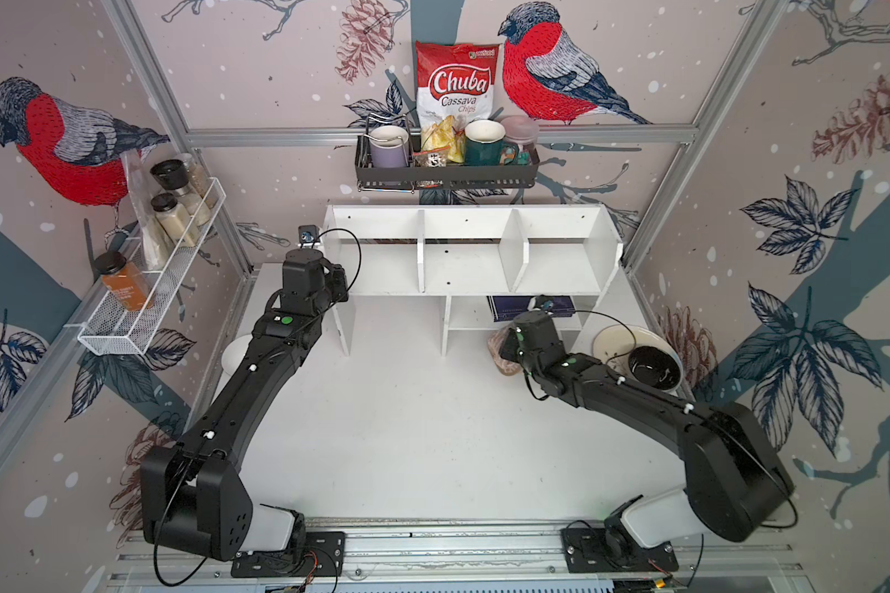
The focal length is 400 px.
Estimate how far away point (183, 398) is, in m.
0.96
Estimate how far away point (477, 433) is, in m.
0.90
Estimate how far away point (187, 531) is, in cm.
42.3
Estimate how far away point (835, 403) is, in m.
0.67
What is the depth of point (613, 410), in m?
0.57
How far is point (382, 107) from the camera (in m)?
0.94
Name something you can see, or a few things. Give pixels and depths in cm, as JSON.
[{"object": "pink lidded clear jar", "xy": [522, 131], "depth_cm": 86.3}, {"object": "purple mug", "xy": [388, 148], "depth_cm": 81.9}, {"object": "green mug", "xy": [484, 141], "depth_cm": 80.9}, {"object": "clear plastic bag", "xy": [140, 186], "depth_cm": 73.0}, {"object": "orange spice jar", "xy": [125, 278], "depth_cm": 66.4}, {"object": "red Chuba chips bag", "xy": [455, 81], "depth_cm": 79.6}]
